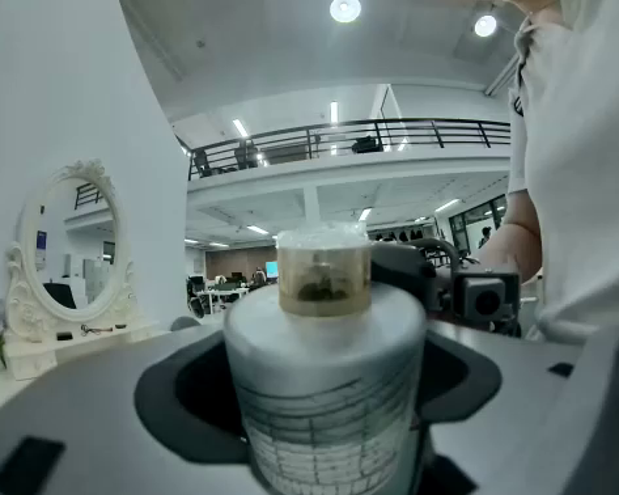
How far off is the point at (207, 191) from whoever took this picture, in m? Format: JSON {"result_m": 3.57}
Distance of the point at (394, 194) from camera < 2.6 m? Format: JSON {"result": false}
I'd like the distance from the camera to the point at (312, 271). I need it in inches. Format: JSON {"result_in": 3}
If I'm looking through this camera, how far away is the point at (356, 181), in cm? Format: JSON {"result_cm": 326}
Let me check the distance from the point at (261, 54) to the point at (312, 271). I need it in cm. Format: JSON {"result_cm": 513}
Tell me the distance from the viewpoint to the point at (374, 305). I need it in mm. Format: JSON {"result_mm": 89}
